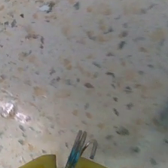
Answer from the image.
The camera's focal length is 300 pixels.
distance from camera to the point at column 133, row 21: 10.2 cm
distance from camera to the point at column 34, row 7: 10.4 cm
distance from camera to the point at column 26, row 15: 10.5 cm
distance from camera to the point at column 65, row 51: 10.6 cm
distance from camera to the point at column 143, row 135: 11.0 cm
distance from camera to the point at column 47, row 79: 10.9 cm
